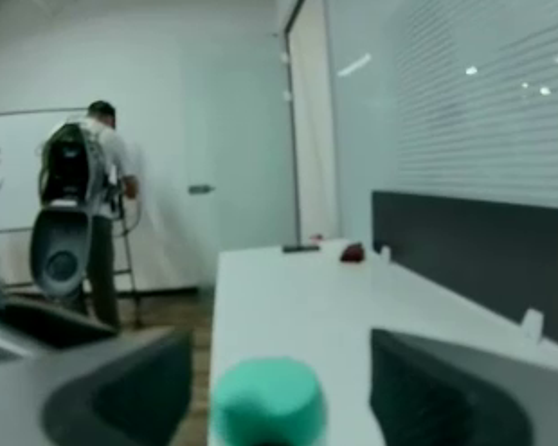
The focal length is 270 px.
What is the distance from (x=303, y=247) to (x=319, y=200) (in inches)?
53.25

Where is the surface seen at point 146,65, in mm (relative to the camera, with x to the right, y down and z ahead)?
(-1287, -1519, 2215)

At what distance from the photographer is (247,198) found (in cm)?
231.2

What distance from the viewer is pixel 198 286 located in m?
2.369

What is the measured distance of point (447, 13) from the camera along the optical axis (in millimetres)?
534

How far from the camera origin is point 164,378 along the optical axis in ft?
0.246

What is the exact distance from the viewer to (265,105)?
2.198 m

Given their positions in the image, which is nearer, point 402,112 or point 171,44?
point 402,112

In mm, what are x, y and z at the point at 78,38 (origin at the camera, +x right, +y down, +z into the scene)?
(-2061, -1861, 2014)

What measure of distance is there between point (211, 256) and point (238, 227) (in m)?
0.353

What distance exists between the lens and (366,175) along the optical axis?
1.095m

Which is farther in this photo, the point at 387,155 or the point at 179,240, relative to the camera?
the point at 179,240

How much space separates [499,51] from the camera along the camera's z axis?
43.1cm

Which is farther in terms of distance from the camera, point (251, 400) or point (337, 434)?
point (337, 434)

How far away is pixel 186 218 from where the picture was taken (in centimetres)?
253.5

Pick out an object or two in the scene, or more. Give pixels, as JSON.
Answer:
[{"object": "person", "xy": [105, 146]}]

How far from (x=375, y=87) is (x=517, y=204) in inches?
27.95

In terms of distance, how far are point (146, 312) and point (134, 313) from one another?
115 millimetres
